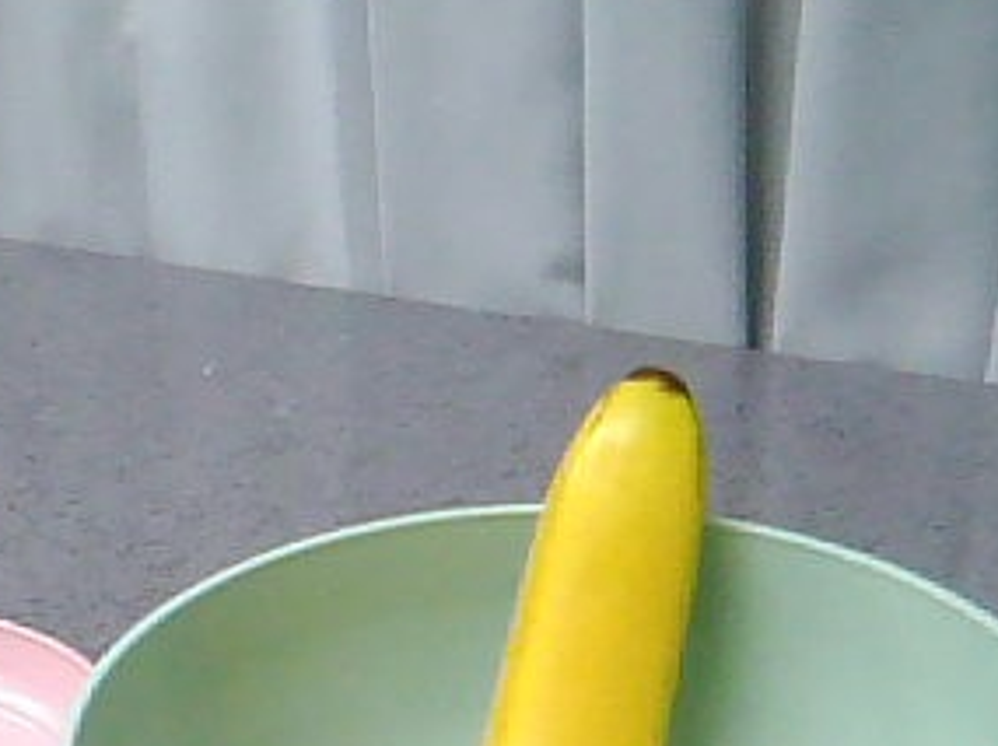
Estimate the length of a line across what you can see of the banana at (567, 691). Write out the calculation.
Physical size ~ 3.7 cm
Edges: (503, 681), (669, 707)
Size in pixels = sqrt((669 - 503)**2 + (707 - 681)**2) = 168 px
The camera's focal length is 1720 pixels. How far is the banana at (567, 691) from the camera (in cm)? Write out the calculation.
Depth = focal length * physical size / size in pixels = 1720 * 3.7 / 168 = 37.9 cm
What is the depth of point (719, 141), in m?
0.789
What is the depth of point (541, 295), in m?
0.870
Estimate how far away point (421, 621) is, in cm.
42.5
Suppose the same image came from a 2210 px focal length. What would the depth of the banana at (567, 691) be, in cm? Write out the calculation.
Depth = focal length * physical size / size in pixels = 2210 * 3.7 / 168 = 48.7 cm
